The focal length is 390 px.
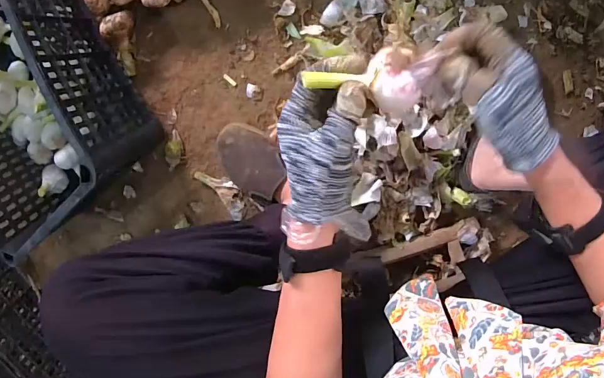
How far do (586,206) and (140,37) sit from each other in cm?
65.9

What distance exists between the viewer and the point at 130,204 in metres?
0.689

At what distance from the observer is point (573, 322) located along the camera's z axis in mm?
353

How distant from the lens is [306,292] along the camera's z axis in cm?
32.5

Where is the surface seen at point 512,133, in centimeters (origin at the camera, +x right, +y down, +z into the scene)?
(15.4, -3.7, 25.1)

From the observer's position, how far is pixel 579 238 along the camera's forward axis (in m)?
0.277

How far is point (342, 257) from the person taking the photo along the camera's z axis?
33.7 centimetres

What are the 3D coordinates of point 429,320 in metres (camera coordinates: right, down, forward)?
(0.106, 0.118, 0.310)

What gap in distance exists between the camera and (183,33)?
56.9cm

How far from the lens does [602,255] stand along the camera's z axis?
0.274 meters

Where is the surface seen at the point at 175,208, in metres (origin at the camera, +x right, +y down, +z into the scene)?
(-0.225, 0.039, 0.666)

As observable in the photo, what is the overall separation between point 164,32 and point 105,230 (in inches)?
15.59

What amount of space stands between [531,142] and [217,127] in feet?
1.575

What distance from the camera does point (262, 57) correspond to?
0.570 metres

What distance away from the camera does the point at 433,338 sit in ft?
0.939

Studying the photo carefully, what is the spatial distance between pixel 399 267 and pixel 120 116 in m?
0.545
